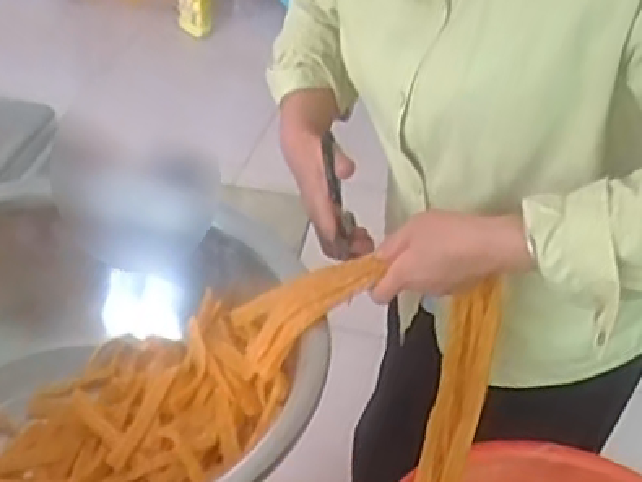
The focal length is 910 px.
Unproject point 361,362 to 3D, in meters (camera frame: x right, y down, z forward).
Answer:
(0.071, 0.214, 1.574)

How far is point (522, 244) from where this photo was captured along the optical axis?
2.382ft

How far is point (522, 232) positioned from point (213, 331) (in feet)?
1.095

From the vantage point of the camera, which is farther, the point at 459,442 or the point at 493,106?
the point at 459,442

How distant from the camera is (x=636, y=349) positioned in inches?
37.25

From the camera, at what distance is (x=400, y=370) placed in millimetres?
1332

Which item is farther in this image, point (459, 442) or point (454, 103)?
point (459, 442)

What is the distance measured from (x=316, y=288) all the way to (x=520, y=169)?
8.24 inches

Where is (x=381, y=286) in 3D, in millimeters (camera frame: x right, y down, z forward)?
(52, 40, 778)

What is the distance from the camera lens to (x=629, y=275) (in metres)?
0.689

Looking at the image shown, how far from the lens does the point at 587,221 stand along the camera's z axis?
69.5cm

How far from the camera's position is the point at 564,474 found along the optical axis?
105.4 centimetres

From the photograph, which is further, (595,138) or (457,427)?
(457,427)

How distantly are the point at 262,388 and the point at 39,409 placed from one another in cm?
24.2

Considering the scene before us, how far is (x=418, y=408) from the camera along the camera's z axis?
53.47 inches

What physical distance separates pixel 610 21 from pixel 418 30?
18.3 cm

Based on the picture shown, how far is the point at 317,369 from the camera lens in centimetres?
74.3

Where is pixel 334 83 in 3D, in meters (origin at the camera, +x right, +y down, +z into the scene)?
(0.015, -0.171, 1.027)

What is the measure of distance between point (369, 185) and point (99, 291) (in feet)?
1.117

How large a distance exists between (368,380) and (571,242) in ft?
3.073

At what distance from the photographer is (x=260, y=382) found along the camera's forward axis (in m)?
0.827
